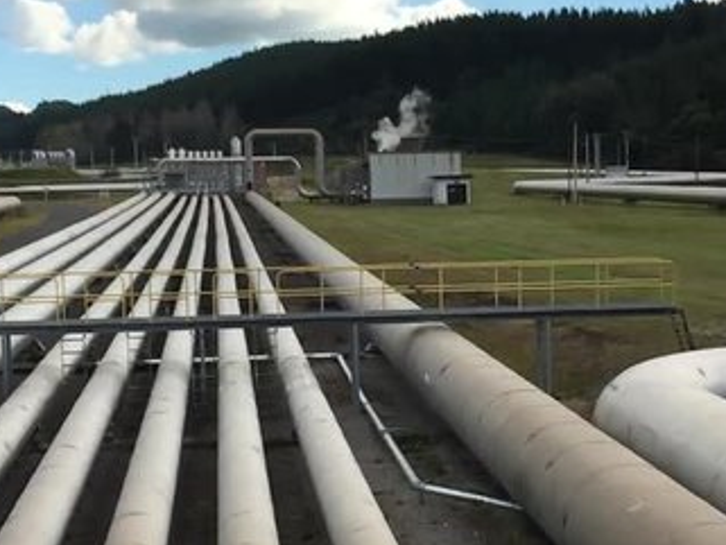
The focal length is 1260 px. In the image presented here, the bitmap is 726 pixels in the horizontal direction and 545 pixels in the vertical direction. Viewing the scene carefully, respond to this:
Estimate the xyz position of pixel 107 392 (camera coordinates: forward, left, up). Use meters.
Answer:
(20.54, 4.14, -1.94)

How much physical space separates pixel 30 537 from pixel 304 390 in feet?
25.0

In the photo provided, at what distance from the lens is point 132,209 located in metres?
76.3

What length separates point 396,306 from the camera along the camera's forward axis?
2486 centimetres

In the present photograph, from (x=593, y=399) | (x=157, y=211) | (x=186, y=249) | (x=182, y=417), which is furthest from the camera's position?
(x=157, y=211)

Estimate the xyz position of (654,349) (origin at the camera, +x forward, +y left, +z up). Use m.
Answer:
(26.19, -6.09, -1.61)

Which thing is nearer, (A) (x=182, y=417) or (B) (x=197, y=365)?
(A) (x=182, y=417)

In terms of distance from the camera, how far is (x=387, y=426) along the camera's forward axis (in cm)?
2254

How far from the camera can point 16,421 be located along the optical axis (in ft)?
61.0

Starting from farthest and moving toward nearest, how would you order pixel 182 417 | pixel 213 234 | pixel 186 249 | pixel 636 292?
pixel 213 234, pixel 186 249, pixel 636 292, pixel 182 417

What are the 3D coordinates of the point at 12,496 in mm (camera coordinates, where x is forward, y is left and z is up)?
(19028, 5263, -3366)

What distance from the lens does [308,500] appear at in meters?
18.4

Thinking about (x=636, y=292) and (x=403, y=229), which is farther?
(x=403, y=229)

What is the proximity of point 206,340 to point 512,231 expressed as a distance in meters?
34.1

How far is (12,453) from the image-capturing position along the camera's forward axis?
57.5 ft

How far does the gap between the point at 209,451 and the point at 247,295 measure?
8940mm

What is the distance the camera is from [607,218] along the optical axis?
71865 mm

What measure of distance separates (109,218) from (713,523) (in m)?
57.1

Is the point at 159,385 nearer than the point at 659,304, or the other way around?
the point at 159,385

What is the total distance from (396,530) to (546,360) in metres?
7.63

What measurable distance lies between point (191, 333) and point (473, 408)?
29.3 feet

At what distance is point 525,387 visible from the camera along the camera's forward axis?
57.5 ft

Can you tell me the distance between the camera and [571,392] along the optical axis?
24.5 meters
